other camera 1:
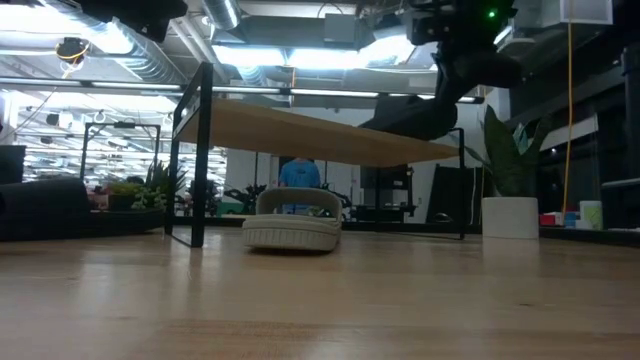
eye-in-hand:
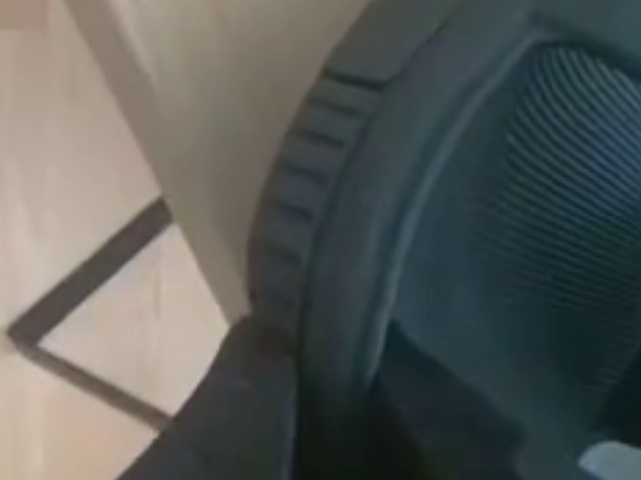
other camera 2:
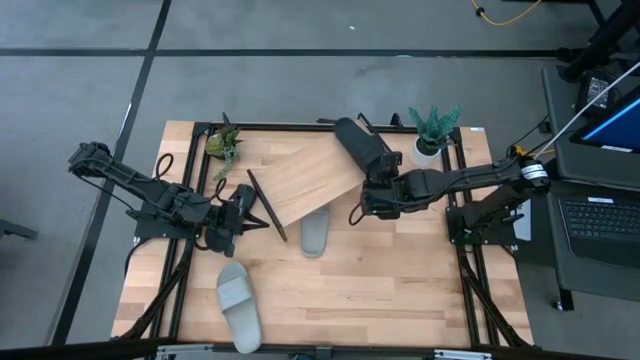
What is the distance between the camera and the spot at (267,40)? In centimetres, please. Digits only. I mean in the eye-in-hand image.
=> 14.4
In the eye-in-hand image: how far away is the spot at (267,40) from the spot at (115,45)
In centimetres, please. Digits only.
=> 2.4
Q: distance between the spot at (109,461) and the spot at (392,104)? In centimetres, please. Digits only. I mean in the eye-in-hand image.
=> 26.4
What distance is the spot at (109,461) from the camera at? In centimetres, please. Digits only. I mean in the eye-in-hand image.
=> 33.0
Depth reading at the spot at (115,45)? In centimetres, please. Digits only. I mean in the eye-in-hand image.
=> 14.1
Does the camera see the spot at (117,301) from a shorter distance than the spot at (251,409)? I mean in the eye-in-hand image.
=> No
